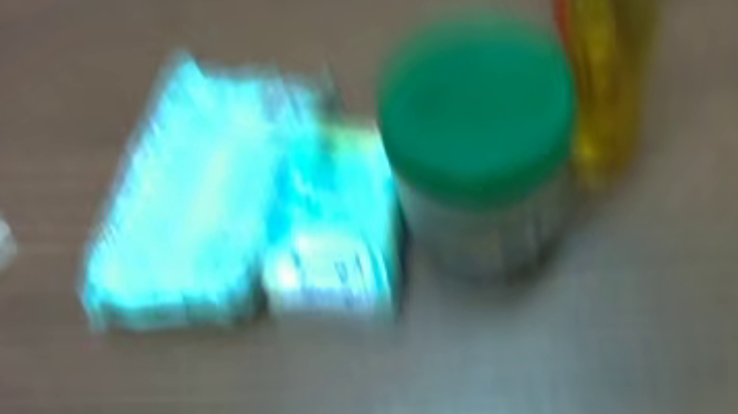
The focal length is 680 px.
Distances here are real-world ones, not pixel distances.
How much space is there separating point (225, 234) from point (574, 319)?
5.55 inches

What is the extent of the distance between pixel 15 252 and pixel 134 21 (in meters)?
0.133

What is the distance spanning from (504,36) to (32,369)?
0.752 feet

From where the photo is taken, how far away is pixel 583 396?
0.796 ft

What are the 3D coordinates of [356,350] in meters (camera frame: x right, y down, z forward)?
(-0.004, 0.057, 0.269)

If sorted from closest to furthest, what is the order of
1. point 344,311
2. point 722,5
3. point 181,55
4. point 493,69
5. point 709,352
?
point 493,69 < point 709,352 < point 344,311 < point 722,5 < point 181,55

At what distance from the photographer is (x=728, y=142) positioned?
0.922ft

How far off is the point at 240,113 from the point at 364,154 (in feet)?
0.211

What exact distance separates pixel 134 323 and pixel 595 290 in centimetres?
19.1

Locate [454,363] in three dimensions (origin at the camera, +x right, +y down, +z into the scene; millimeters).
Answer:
(34, 61, 259)

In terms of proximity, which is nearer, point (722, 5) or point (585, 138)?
point (585, 138)

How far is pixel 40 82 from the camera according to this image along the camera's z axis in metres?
0.368

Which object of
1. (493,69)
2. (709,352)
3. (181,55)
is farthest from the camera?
(181,55)

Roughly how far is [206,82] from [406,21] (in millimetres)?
100

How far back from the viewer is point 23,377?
292 mm

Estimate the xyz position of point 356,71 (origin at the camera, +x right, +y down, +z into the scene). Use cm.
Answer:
(-0.4, -6.5, 33.6)

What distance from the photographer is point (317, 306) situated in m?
0.277

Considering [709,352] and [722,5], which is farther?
[722,5]

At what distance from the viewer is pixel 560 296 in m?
0.263

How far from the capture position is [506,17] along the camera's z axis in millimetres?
337

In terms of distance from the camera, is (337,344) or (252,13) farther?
(252,13)

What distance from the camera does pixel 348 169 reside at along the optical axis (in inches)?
10.99

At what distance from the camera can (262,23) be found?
0.361m
